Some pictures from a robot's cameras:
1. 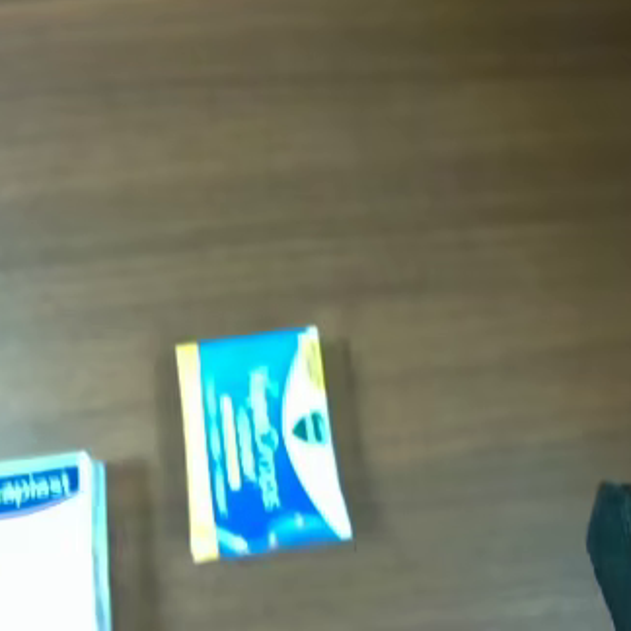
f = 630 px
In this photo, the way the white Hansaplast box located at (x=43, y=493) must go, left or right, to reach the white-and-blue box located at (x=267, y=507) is right.
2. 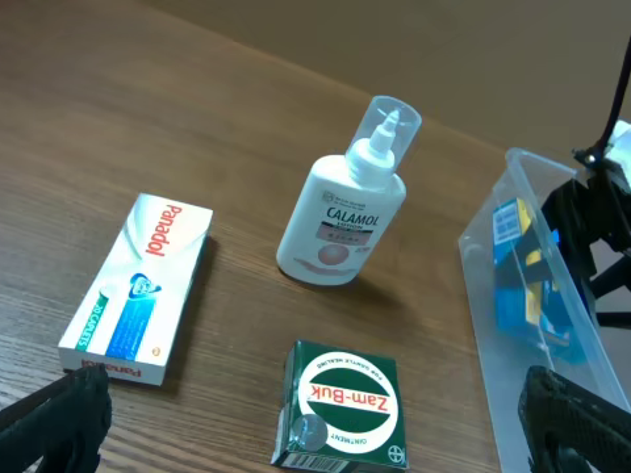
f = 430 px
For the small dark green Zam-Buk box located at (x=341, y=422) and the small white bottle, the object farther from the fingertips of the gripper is the small white bottle.
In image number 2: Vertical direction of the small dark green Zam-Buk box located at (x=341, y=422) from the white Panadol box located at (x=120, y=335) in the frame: down
